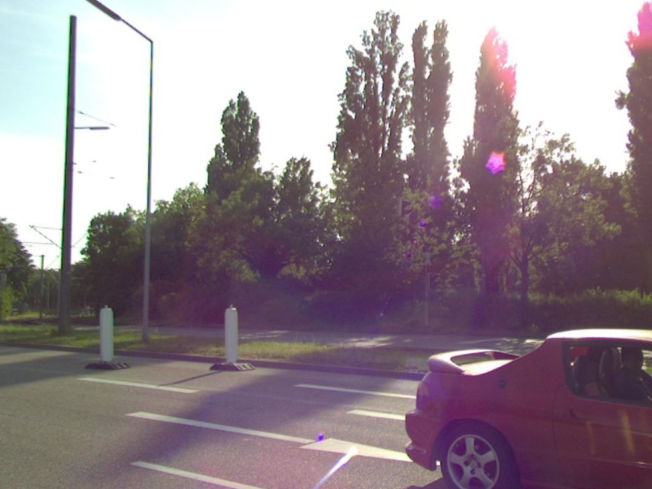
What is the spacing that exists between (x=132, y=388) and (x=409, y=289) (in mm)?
25705

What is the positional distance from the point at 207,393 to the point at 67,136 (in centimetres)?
1557

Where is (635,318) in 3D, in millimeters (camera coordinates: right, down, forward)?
(14205, 3275, 29176)

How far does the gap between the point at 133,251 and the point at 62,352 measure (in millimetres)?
40051

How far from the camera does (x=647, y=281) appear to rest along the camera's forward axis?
5130 centimetres

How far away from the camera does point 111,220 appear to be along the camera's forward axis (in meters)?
74.8

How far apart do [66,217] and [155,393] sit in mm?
19579

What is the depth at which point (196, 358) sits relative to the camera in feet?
50.5

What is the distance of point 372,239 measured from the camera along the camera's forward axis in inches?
1804

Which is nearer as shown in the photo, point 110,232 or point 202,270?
point 202,270

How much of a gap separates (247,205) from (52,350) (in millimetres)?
28874

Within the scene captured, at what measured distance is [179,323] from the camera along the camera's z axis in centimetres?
4637

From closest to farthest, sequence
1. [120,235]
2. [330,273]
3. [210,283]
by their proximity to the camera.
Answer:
1. [210,283]
2. [330,273]
3. [120,235]

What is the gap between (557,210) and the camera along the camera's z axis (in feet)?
97.2

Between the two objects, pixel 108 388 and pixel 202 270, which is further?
pixel 202 270

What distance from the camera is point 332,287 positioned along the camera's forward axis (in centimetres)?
5494

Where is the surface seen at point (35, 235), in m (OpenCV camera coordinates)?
(-21.21, -0.55, 51.13)

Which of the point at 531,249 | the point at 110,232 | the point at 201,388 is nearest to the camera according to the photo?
the point at 201,388

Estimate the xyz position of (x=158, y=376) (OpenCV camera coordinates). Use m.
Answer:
(-3.28, 2.53, 13.30)

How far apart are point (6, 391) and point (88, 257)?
63966mm

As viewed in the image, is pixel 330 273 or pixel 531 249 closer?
pixel 531 249

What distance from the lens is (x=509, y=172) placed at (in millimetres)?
33314

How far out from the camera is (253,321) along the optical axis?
4122cm
